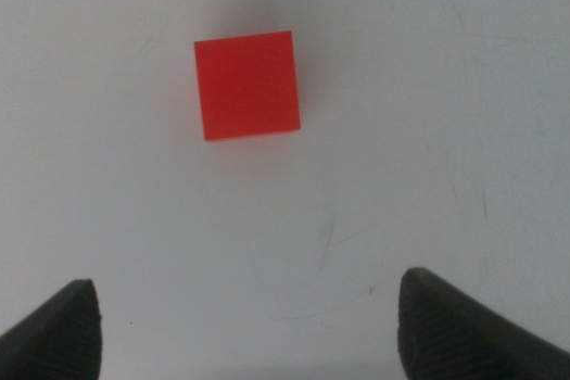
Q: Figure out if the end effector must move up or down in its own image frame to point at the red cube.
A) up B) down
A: A
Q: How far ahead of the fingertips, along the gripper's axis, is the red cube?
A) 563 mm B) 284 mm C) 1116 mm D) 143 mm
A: D
